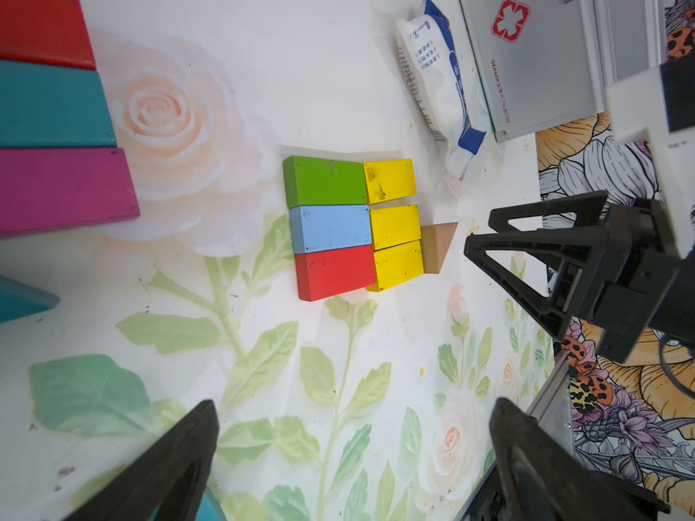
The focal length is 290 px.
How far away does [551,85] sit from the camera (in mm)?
325

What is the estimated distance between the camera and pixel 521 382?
0.441 m

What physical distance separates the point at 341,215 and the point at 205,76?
0.362 feet

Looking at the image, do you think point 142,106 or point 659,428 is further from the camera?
point 659,428

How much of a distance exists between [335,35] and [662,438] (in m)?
0.784

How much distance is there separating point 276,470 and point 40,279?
159 millimetres

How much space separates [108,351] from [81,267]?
38 millimetres

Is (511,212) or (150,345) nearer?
(150,345)

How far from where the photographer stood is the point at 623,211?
18.1 cm

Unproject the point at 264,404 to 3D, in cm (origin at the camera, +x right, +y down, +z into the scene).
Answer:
(-5.1, 8.4, 18.8)

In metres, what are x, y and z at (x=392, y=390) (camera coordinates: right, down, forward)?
(0.040, 0.108, 0.261)

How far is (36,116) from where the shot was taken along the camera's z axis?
11.6 centimetres

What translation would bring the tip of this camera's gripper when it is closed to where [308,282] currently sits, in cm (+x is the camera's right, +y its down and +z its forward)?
(-2.9, -3.5, 9.6)

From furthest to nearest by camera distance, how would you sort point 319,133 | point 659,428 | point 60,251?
1. point 659,428
2. point 319,133
3. point 60,251

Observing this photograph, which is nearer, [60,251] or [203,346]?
[60,251]

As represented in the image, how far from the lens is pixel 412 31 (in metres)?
0.237

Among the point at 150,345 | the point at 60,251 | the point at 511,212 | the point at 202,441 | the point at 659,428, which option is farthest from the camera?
the point at 659,428

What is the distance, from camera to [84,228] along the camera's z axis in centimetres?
13.5

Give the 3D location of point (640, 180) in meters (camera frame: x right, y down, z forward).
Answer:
(0.483, -0.123, 0.460)

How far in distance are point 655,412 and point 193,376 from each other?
2.438 feet

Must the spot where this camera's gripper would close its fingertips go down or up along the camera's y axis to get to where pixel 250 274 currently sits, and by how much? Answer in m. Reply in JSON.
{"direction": "up", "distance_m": 0.040}

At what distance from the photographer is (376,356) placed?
0.249 meters

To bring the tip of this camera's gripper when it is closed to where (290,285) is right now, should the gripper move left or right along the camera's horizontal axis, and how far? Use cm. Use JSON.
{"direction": "left", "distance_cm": 4.2}

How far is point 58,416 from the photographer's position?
13.1 cm

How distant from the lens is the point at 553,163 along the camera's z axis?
1.789 feet

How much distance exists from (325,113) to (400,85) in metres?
0.101

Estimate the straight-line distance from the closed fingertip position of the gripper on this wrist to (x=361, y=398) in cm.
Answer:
15.2
